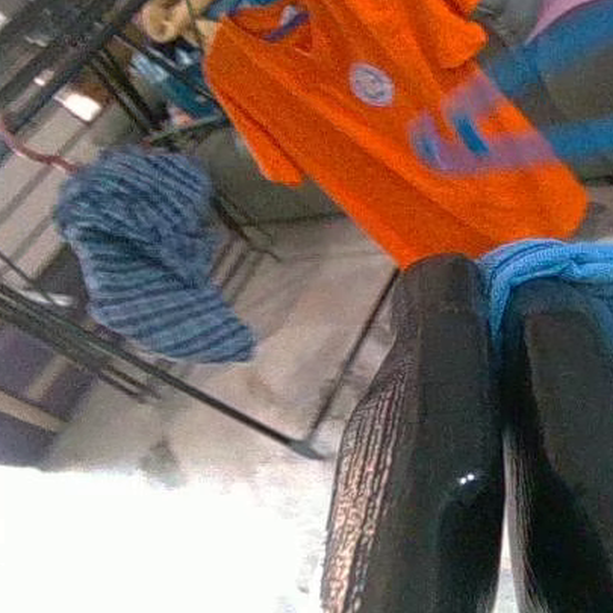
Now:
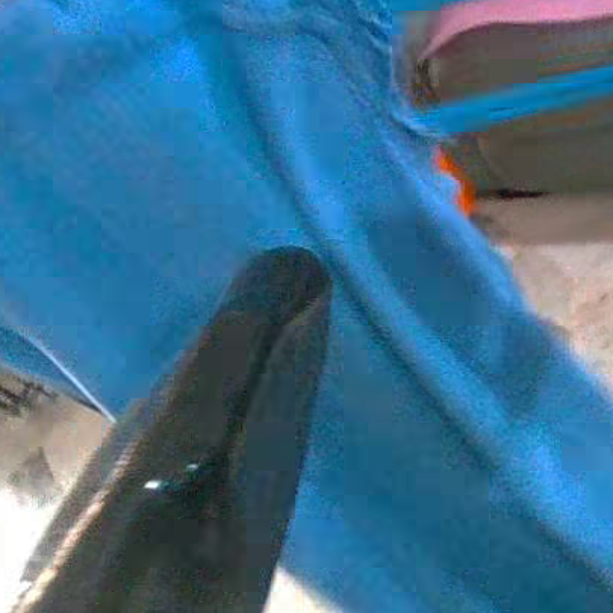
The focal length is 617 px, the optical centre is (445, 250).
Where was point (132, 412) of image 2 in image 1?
on the gripper
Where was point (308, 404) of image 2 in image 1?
on the gripper
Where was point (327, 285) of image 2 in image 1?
on the gripper
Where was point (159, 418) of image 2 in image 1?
on the gripper
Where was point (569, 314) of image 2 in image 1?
out of view
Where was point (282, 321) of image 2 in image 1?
on the gripper
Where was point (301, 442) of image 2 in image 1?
on the gripper
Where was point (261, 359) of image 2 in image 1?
on the gripper
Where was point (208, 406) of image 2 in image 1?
on the gripper
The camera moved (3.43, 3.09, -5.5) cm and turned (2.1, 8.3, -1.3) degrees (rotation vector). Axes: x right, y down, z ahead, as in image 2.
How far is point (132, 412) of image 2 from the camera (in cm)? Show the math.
Same point in image 1: it moves with the camera, so can't triangulate
Depth ≈ 6.4 cm
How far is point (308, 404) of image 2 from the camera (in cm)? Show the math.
Same point in image 1: it moves with the camera, so can't triangulate
Depth ≈ 8.7 cm
